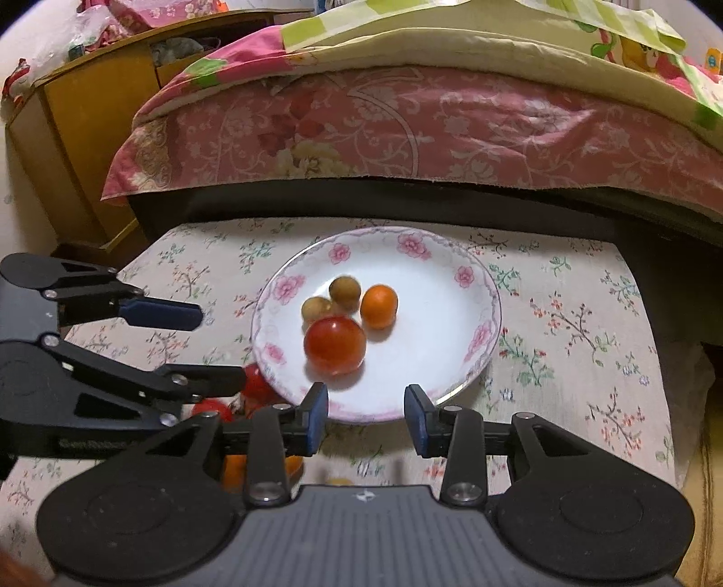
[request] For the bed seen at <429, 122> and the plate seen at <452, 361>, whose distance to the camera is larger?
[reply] The bed.
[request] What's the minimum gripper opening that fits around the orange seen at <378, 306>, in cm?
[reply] 2.7 centimeters.
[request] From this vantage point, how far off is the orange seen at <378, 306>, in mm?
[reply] 237 millimeters.
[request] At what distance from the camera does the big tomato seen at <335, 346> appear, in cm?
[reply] 20.9 centimeters.
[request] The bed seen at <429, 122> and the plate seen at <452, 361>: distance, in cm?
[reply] 21.2 centimeters.
